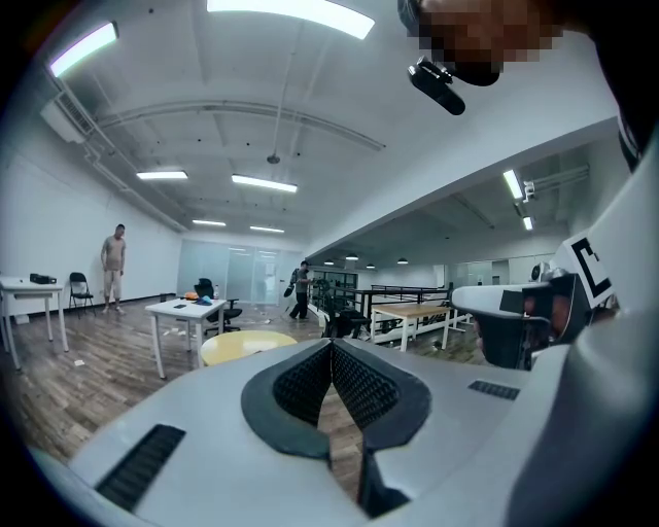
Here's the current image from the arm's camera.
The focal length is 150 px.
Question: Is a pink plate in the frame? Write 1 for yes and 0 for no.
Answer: 0

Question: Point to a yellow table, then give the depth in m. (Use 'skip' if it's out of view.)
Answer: <242, 346>, 0.82m

